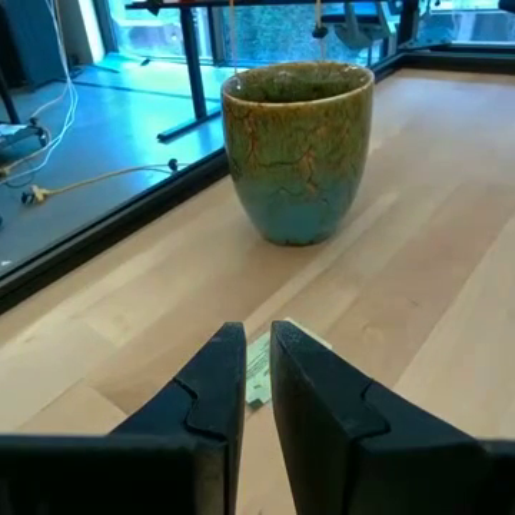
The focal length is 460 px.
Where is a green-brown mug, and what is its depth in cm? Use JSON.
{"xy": [296, 105], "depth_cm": 26.9}
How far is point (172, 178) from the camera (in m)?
0.45
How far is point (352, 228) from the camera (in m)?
0.36
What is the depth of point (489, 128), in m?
0.48
